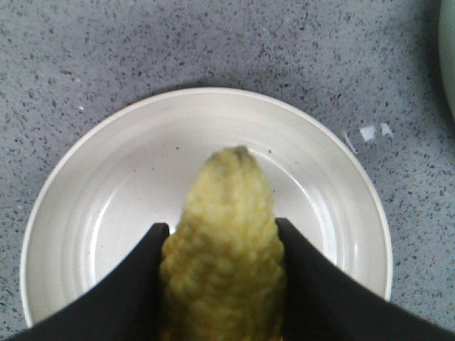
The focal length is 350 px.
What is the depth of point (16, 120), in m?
0.207
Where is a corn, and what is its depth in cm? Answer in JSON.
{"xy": [223, 276], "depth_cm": 9.0}
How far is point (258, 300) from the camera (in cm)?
9.3
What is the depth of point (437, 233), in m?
0.229
